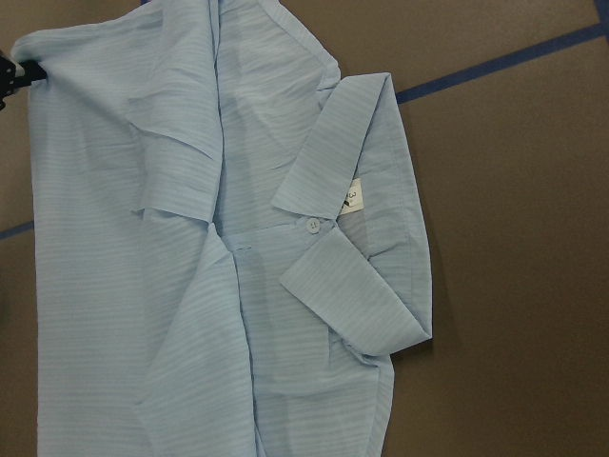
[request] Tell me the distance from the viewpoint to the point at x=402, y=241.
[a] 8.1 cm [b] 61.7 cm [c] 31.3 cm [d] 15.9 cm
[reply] c
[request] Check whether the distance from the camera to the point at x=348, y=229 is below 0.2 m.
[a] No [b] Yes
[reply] a
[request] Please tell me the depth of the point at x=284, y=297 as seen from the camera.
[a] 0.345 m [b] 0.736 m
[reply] a
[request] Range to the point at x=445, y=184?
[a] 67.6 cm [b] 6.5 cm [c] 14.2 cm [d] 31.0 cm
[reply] d
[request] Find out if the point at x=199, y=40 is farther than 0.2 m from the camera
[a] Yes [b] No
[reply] a
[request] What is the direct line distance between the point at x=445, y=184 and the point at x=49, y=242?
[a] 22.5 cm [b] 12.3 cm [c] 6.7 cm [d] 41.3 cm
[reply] d
